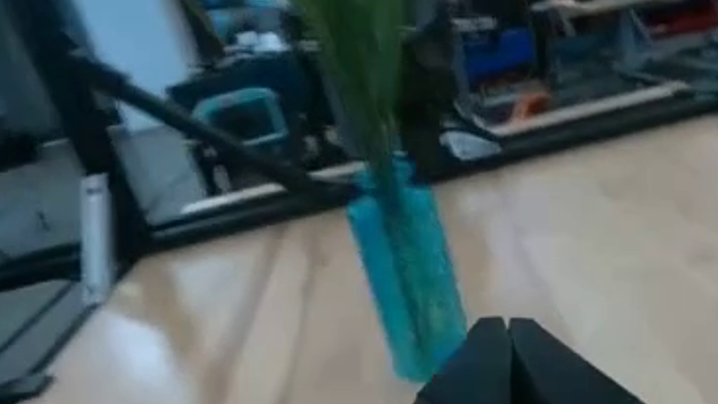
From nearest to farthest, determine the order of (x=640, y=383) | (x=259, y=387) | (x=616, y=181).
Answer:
(x=640, y=383) < (x=259, y=387) < (x=616, y=181)

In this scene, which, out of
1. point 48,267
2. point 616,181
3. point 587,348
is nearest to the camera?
point 587,348

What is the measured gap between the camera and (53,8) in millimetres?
704

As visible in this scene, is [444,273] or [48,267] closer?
[444,273]

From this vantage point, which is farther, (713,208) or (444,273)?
(713,208)

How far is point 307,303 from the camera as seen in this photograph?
540mm

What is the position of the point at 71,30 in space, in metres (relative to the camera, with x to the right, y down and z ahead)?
(-0.299, -0.180, 0.721)

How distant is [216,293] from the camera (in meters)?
0.620

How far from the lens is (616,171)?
62.1cm

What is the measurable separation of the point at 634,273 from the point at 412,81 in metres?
0.361

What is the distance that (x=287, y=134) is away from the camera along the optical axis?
2.750 meters

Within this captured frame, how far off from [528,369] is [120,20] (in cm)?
571.9

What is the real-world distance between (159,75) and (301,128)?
115.43 inches

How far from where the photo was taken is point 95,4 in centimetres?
529.7

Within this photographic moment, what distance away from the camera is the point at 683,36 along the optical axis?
3.397 metres

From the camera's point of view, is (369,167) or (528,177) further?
(528,177)

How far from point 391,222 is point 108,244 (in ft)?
1.533

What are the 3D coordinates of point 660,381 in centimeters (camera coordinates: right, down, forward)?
(16.5, 9.8, 32.0)

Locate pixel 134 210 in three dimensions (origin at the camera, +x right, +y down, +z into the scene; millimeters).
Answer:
(-256, 12, 774)

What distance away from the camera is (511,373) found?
7.9cm

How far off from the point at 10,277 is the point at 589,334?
27.39 inches

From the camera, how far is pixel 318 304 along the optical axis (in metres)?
0.530

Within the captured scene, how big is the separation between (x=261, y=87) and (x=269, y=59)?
0.389ft
